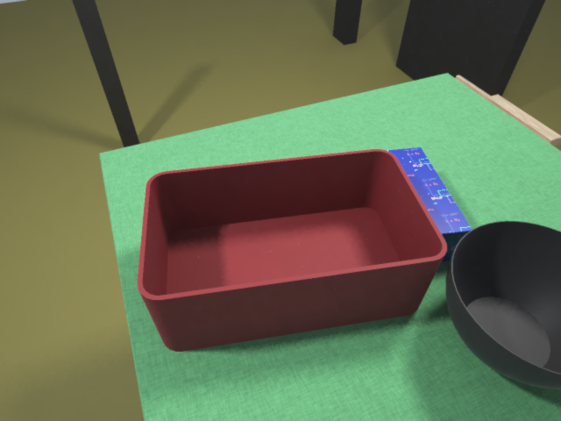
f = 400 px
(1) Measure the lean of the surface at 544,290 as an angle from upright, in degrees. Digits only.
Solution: 34
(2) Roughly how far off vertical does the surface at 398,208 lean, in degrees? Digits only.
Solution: 0
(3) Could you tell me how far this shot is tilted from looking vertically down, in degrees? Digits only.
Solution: 43
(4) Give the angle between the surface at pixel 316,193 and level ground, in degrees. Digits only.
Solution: 90
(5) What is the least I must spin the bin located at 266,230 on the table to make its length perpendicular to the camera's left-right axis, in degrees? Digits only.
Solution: 80
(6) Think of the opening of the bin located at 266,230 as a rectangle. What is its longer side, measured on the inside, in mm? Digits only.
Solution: 394
